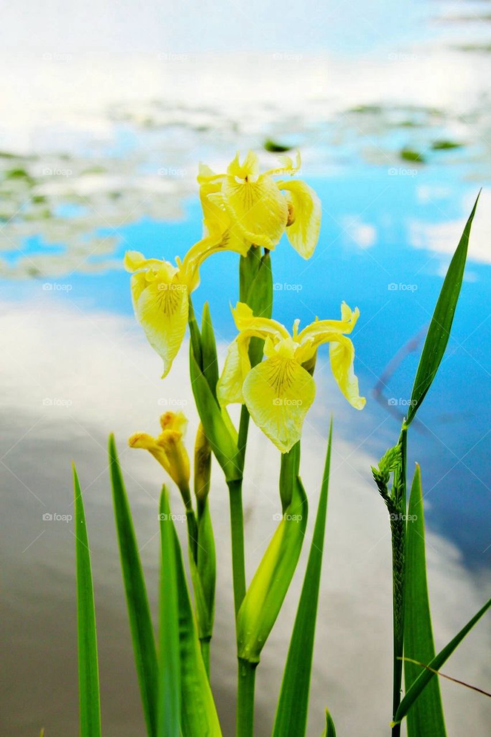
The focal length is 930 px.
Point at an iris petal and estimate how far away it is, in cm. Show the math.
Position in the image: (280, 399)
Edges: (275, 357), (284, 452)
Size in the image = √((284 - 275)² + (452 - 357)²) = 95 px
Physical size ≈ 5.0 cm
Distance = focal length · physical size / size in the image = 930 · 5.0 / 95 = 48.9 cm
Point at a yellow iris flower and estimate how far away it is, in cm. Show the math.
Position in the image: (171, 291)
Edges: (146, 335), (209, 223)
Size in the image = √((209 - 146)² + (335 - 223)²) = 129 px
Physical size ≈ 7.1 cm
Distance = focal length · physical size / size in the image = 930 · 7.1 / 129 = 51.2 cm
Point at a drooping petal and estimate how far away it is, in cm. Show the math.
Position in the image: (162, 315)
Edges: (154, 280), (170, 370)
Size in the image = √((170 - 154)² + (370 - 280)²) = 91 px
Physical size ≈ 5.0 cm
Distance = focal length · physical size / size in the image = 930 · 5.0 / 91 = 51.1 cm
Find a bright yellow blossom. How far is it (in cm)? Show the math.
Position in the image: (286, 371)
Edges: (221, 404), (358, 315)
Size in the image = √((358 - 221)² + (404 - 315)²) = 163 px
Physical size ≈ 8.7 cm
Distance = focal length · physical size / size in the image = 930 · 8.7 / 163 = 49.6 cm
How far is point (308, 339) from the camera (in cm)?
50.0
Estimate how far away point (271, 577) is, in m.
0.53
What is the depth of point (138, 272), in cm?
52.2
